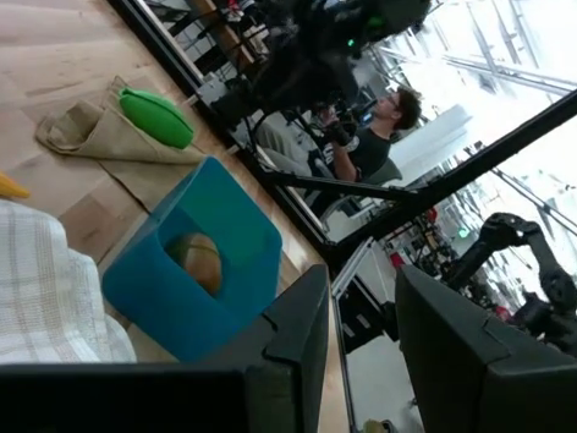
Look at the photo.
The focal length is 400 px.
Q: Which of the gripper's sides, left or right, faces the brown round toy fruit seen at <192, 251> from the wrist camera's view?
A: Left.
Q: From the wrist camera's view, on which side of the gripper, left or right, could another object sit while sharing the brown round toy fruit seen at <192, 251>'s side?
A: Left.
